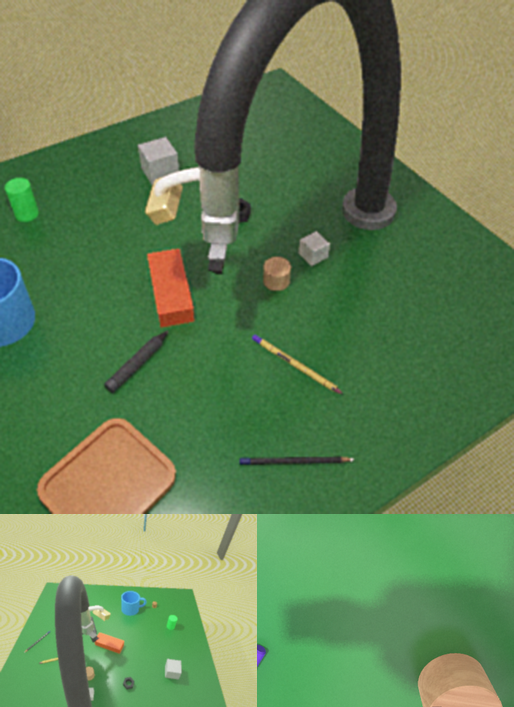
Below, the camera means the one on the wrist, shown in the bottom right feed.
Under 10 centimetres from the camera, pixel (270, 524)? no
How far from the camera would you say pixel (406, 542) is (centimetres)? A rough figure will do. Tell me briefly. The estimated depth of pixel (406, 542) from the camera is 20 centimetres.
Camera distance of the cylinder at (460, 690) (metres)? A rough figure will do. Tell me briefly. The depth of the cylinder at (460, 690) is 0.20 metres.
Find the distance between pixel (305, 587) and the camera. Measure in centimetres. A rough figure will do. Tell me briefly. Looking through the camera, pixel (305, 587) is about 20 centimetres away.
